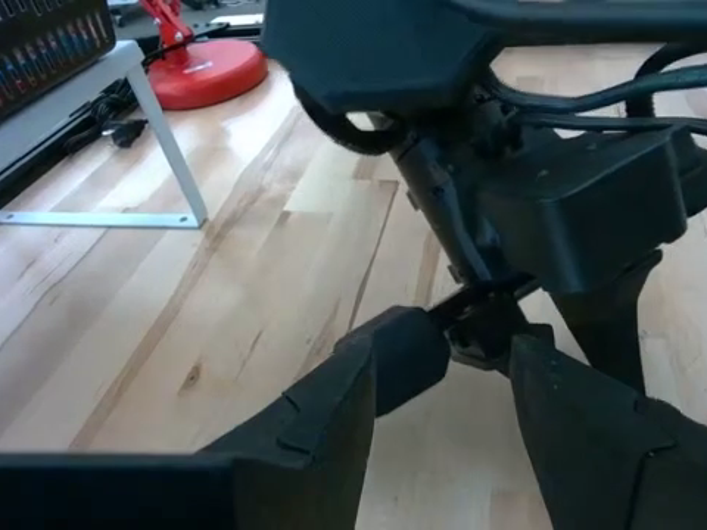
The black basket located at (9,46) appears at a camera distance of 211 mm.
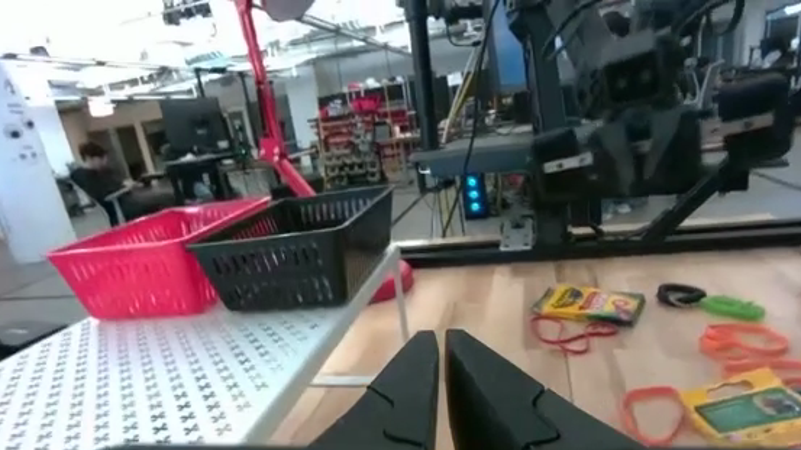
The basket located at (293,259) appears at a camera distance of 286 mm.
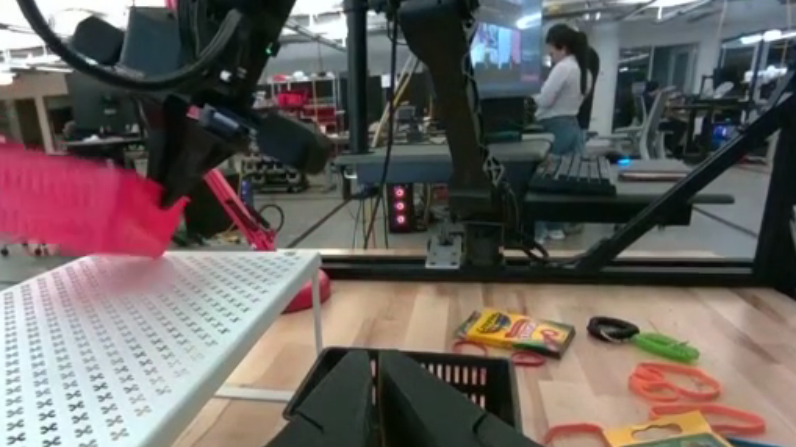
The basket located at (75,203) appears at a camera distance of 331 mm.
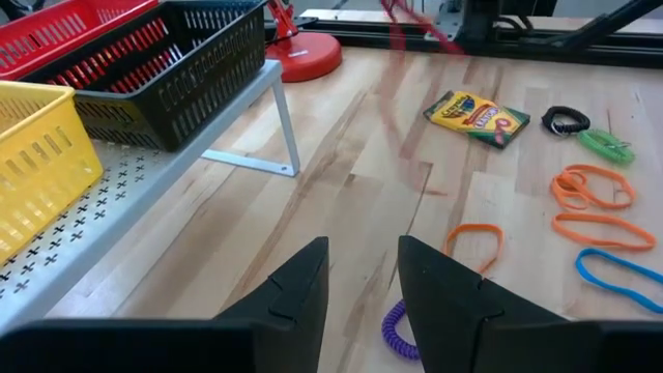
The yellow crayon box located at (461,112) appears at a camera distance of 436 mm.
